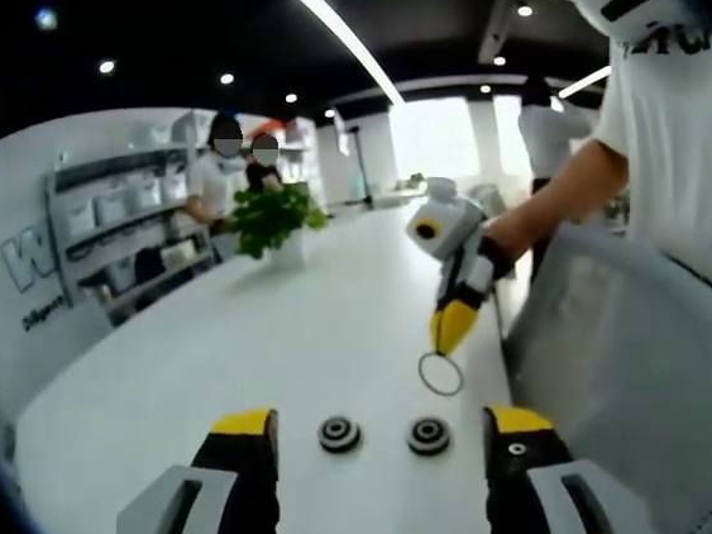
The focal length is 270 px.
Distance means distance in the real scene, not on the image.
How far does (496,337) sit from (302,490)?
0.327 metres

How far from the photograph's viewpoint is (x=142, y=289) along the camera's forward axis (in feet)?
5.307

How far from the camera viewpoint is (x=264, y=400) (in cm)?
31.8

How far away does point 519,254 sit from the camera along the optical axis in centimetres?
29.4

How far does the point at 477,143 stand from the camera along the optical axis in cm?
439.9

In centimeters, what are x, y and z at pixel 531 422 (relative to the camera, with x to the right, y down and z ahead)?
(6.6, 5.8, 7.4)

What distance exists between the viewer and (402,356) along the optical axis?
0.361 metres

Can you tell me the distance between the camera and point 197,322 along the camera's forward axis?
0.623 metres

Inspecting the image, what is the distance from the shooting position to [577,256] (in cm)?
22.5

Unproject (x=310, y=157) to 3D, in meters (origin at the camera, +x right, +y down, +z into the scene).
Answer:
(-0.852, -2.010, 4.625)

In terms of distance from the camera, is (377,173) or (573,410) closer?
(573,410)

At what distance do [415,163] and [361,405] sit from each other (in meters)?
5.197

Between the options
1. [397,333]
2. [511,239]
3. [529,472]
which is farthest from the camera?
[397,333]

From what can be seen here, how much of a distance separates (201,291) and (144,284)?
1.327 m

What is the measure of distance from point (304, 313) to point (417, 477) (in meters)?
0.423

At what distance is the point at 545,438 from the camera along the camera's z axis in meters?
0.061

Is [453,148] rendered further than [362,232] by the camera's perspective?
Yes

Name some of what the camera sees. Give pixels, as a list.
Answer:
- ring [441, 373]
